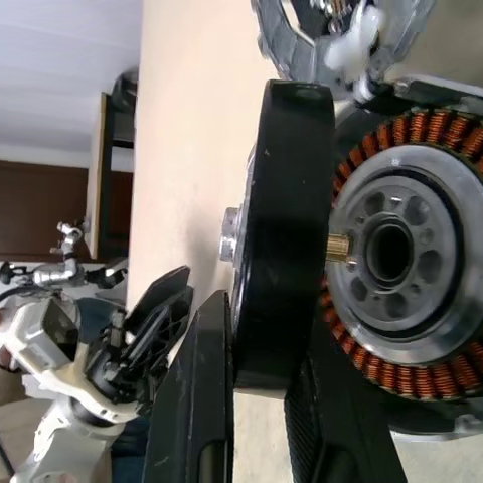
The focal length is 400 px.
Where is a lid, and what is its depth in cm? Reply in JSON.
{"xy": [336, 44], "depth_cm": 11.3}
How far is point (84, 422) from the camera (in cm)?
28.9
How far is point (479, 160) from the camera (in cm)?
10.2
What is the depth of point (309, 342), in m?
0.070
